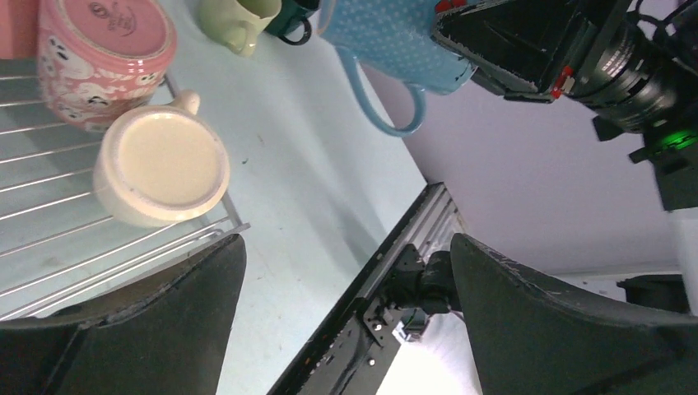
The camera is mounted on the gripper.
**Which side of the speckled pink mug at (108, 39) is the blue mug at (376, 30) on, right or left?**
right

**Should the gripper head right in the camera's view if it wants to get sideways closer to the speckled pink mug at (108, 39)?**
no

